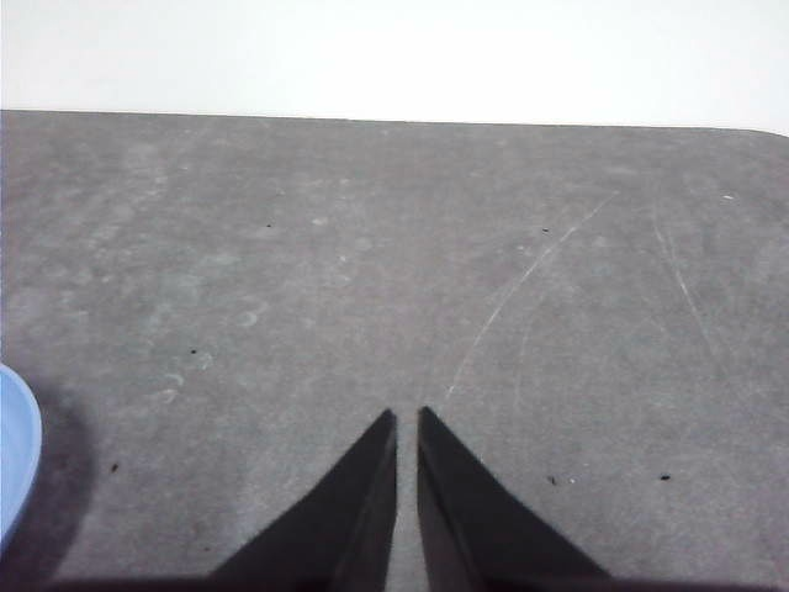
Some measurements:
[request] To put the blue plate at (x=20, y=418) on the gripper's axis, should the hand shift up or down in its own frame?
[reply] down
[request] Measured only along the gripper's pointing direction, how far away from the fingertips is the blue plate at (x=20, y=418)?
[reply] 10 cm
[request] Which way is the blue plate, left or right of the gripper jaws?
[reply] left
